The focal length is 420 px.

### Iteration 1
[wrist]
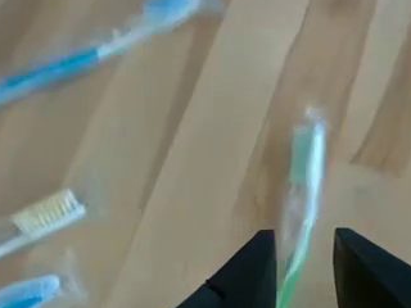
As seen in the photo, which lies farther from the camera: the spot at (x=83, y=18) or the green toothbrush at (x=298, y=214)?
the spot at (x=83, y=18)
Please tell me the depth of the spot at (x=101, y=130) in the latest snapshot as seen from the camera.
23.4 cm

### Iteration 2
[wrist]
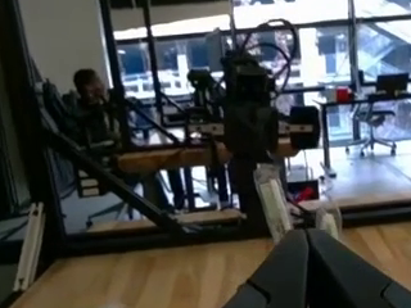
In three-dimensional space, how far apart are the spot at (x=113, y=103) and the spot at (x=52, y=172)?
136.3 cm
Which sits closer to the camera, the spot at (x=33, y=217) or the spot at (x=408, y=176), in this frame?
the spot at (x=33, y=217)
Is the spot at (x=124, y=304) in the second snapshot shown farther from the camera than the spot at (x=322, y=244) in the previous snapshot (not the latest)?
yep

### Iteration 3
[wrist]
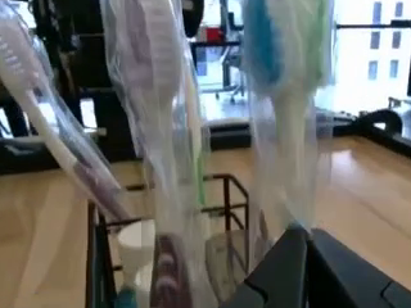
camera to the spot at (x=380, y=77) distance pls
437.9 cm

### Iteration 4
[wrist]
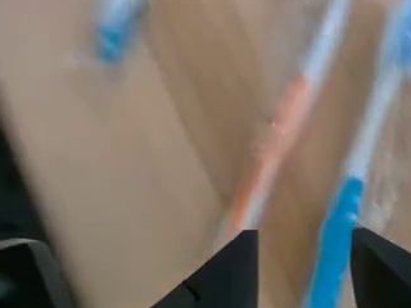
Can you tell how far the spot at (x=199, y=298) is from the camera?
6.8 cm

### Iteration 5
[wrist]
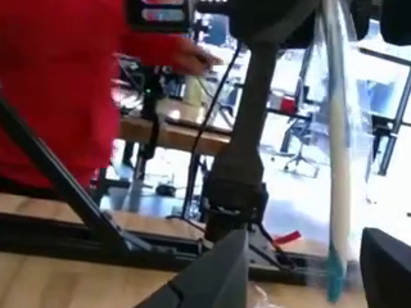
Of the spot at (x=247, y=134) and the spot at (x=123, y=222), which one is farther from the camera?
the spot at (x=123, y=222)
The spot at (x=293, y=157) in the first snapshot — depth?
22.2 cm
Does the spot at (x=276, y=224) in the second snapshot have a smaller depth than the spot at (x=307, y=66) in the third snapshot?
nope
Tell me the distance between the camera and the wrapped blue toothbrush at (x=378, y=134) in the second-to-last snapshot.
12.3 cm
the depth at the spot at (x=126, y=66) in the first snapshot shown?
24.6 cm
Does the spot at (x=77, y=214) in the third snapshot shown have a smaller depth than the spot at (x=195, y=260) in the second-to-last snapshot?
nope
